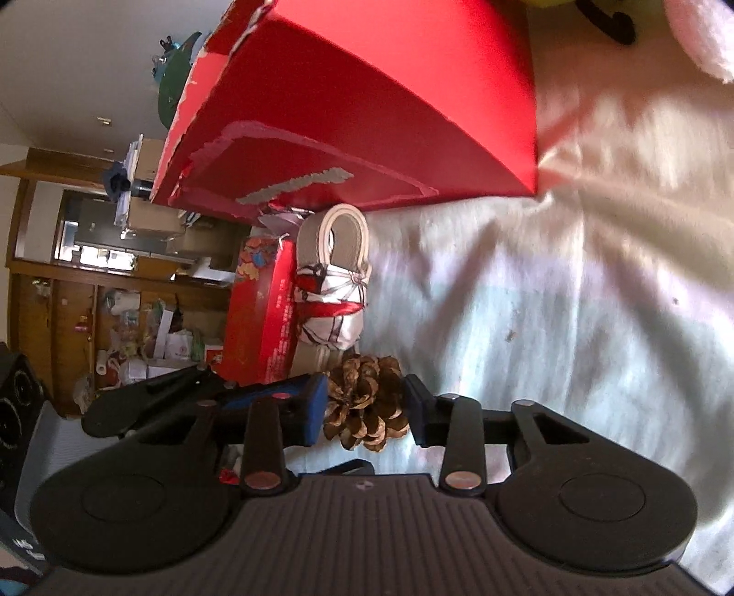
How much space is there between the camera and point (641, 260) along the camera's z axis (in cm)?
9.3

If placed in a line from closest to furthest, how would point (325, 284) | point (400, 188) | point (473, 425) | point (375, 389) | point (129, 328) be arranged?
1. point (473, 425)
2. point (375, 389)
3. point (400, 188)
4. point (325, 284)
5. point (129, 328)

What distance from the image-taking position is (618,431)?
91 mm

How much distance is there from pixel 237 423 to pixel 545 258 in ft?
0.408

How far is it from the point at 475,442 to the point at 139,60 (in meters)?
1.291

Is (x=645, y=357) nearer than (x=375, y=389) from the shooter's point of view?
Yes

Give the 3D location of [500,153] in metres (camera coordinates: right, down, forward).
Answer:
(0.048, -0.051, 0.109)

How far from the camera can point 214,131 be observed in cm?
11.2

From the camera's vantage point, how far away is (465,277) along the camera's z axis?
0.500ft

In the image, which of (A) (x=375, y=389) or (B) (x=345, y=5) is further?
(A) (x=375, y=389)

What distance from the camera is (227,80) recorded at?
0.255 ft

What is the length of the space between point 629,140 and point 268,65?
13.4 centimetres

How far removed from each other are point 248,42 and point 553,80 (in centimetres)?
14.2

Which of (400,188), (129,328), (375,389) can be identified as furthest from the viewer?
(129,328)

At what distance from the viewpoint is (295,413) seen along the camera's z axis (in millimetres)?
89

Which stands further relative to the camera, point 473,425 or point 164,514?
point 473,425

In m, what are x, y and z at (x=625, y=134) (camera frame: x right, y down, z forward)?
(0.106, -0.066, 0.097)

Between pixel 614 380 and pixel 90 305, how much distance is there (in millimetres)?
2802

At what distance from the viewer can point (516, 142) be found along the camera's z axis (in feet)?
0.381

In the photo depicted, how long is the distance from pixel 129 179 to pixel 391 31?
132.7 cm

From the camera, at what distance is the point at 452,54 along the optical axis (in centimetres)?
8.7

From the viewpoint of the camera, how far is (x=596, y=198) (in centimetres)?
10.8

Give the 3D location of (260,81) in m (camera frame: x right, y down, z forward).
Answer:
(-0.030, -0.060, 0.078)
